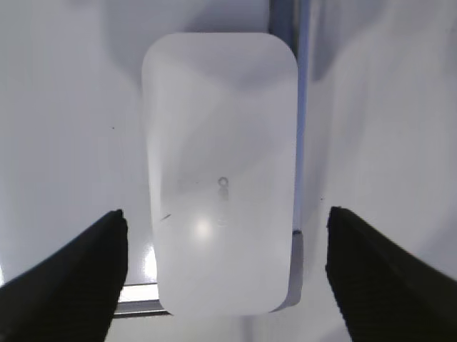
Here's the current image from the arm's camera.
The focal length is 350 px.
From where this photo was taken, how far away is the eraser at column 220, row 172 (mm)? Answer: About 143 mm.
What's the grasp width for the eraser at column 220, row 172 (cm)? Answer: About 5.9 cm.
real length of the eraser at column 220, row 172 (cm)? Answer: About 12.9 cm.
